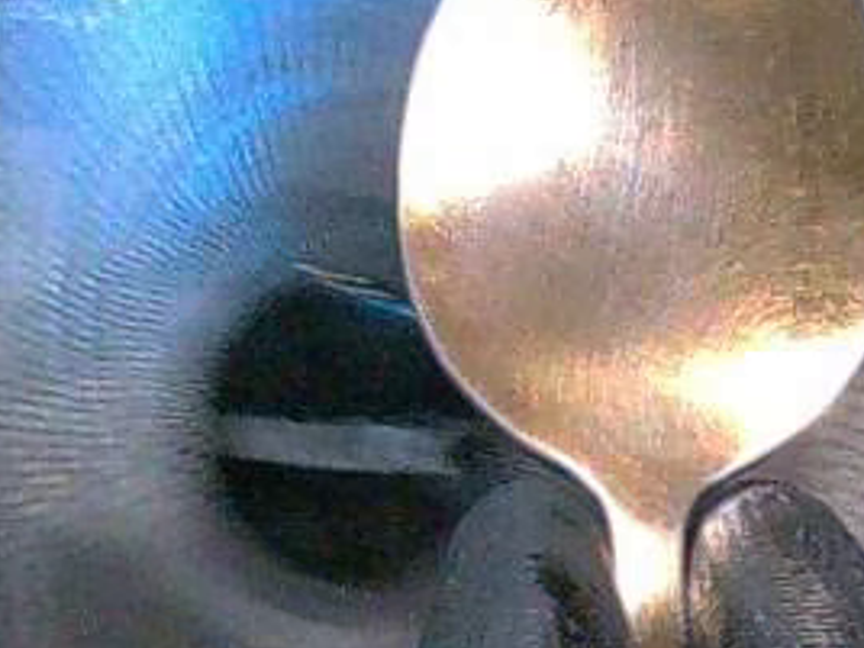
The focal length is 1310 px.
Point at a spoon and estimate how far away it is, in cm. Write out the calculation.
Position in the image: (652, 166)
Edge pixels: (402, 205), (846, 381)
Apparent size = √((846 − 402)² + (381 − 205)²) = 478 px
Real size ≈ 4.1 cm
Distance from the camera = focal length × real size / apparent size = 1310 × 4.1 / 478 = 11.2 cm
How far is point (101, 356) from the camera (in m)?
0.410
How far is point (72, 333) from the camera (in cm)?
40.8
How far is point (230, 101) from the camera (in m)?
0.382
